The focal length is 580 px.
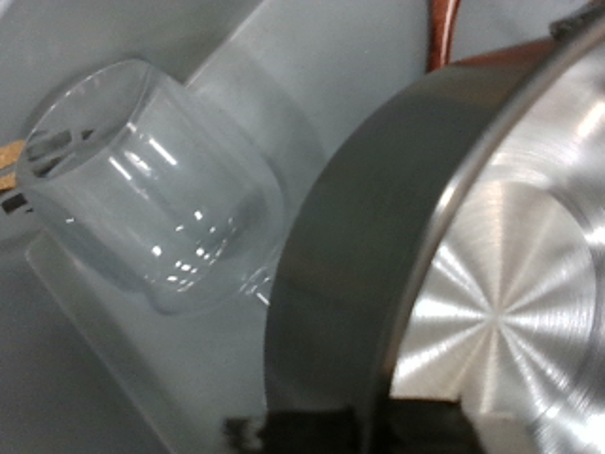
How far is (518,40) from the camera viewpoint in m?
0.236

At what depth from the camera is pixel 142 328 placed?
0.319m

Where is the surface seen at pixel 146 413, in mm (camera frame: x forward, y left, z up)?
(328, 93, -106)

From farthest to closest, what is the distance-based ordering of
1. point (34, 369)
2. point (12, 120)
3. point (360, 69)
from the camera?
point (34, 369) > point (360, 69) > point (12, 120)

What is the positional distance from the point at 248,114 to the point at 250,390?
14.2 centimetres

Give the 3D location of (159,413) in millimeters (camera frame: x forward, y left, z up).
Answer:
(325, 85, -105)

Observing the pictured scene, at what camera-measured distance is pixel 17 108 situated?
0.716 feet

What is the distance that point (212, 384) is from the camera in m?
0.311

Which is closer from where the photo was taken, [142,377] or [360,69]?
[360,69]

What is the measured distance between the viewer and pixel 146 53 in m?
0.243

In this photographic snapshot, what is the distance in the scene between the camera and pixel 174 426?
323mm

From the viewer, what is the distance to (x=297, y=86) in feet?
0.881

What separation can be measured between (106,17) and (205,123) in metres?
0.070

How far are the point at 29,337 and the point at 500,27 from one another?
27.5cm

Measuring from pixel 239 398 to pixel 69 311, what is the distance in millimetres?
112

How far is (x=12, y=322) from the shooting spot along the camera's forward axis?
1.005ft

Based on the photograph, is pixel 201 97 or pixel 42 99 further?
pixel 201 97

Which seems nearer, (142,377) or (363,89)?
(363,89)

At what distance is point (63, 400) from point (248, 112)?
6.91 inches

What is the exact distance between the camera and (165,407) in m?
0.323

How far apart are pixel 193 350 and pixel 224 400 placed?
31 millimetres

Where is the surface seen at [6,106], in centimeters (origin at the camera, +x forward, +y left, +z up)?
(21.3, 11.2, 4.3)

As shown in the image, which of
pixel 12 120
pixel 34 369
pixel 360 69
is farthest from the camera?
pixel 34 369
